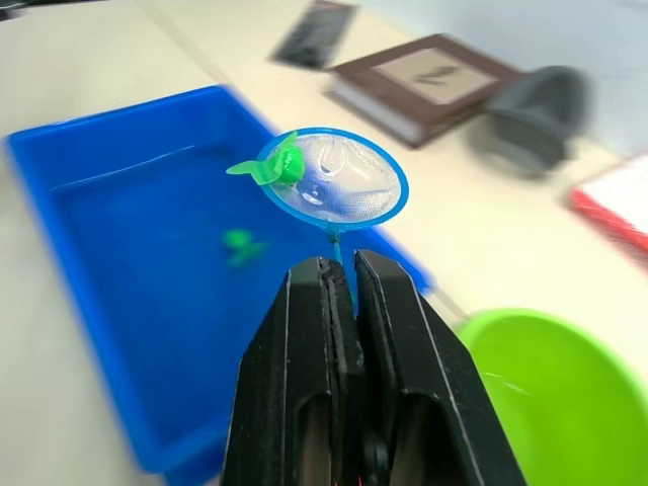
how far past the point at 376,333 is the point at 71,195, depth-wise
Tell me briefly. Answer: Roughly 27.8 cm farther from the camera.
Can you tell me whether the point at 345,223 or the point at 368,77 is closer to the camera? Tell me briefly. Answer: Closer: the point at 345,223
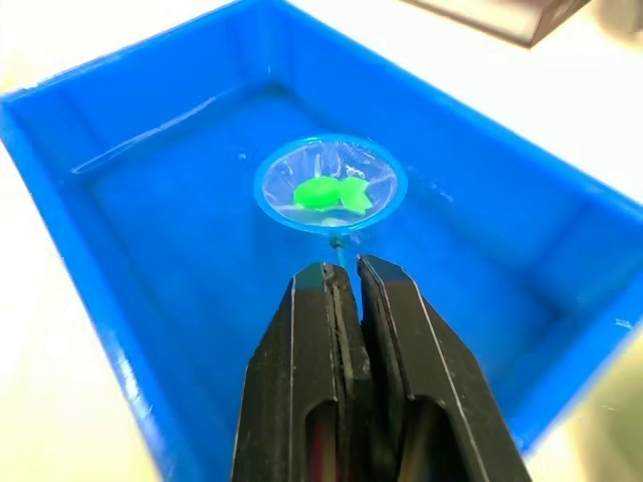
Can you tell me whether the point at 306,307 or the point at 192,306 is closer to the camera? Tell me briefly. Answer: Closer: the point at 306,307
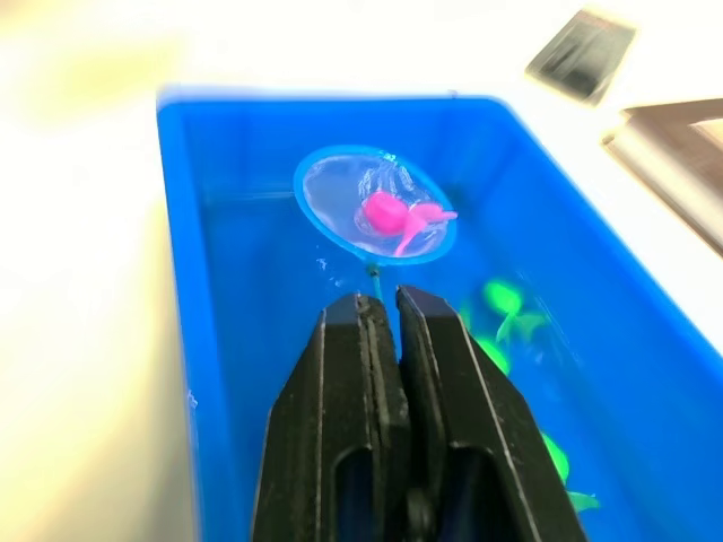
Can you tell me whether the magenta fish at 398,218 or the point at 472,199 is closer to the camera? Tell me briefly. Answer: Closer: the magenta fish at 398,218
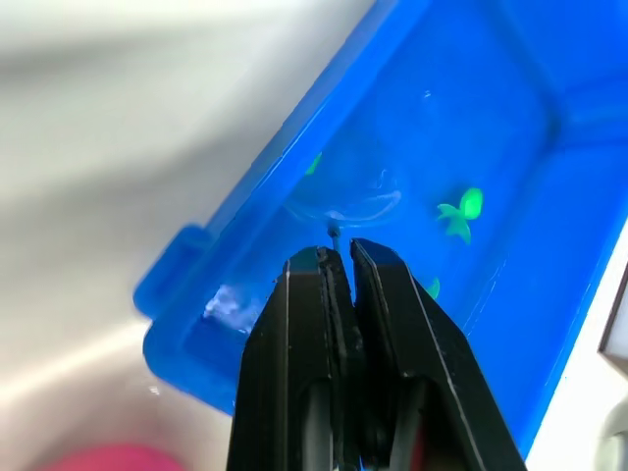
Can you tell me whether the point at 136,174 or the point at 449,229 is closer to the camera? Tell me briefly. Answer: Closer: the point at 136,174
